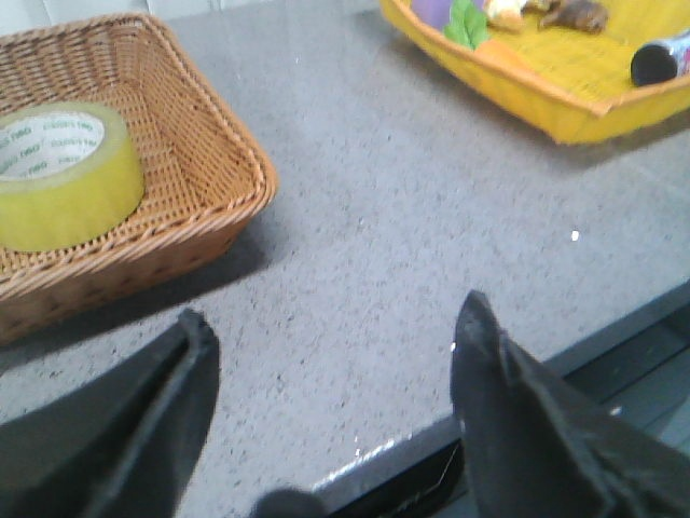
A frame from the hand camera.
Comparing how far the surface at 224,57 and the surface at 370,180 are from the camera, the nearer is the surface at 370,180.
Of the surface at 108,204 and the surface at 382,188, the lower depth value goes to the surface at 108,204.
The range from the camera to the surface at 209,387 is 104 mm.
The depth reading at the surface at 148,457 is 79 mm.
